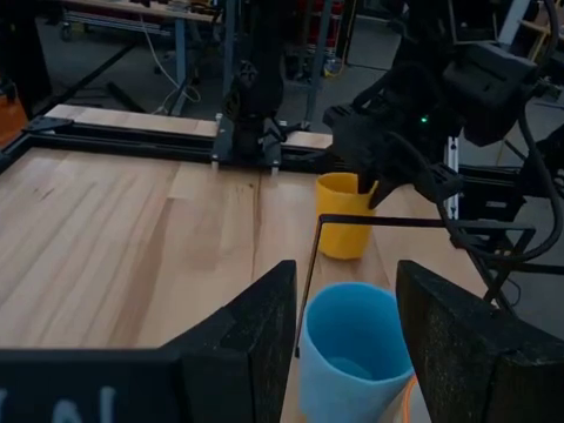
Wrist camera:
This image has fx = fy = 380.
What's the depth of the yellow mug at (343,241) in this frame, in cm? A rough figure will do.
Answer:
51 centimeters
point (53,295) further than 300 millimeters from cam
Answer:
Yes
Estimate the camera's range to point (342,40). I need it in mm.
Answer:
4187 millimeters
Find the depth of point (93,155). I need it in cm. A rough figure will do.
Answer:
69 centimeters
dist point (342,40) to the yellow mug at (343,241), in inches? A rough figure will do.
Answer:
165 inches
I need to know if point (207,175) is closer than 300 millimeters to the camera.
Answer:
No
